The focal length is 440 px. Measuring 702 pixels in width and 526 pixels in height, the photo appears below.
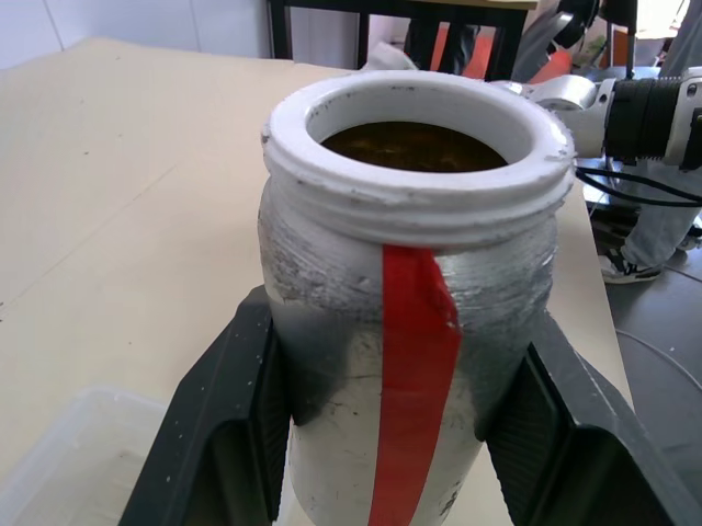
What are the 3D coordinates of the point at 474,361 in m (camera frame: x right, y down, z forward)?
(0.017, 0.013, 0.060)

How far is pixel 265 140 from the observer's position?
0.198ft

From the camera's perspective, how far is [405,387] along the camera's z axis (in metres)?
0.061

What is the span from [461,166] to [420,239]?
25 mm

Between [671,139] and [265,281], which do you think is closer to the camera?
[265,281]

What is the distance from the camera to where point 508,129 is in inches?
2.55

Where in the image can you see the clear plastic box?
(70,466)

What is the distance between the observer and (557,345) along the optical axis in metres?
0.069

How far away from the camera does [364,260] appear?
55mm

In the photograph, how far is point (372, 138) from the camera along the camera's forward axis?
73 millimetres

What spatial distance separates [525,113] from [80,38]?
0.955 meters

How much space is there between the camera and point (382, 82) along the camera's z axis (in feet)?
0.221

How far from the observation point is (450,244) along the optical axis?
0.174ft

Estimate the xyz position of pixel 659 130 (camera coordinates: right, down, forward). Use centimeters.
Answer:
(20.9, -9.1, 29.0)

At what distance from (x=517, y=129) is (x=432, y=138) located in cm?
1.4

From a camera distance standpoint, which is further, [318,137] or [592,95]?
[592,95]

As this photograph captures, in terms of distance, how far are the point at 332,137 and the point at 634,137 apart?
1.022 feet
